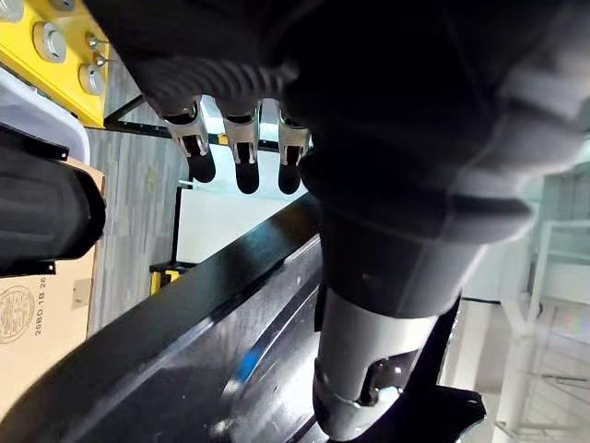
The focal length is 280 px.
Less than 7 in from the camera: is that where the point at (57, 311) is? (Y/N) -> N
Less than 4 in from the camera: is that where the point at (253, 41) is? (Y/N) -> Y
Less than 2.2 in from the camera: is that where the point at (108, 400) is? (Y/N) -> N
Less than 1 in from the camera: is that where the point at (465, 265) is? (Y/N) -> N
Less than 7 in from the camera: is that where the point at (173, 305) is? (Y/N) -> Y
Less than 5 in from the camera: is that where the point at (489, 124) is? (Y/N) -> Y
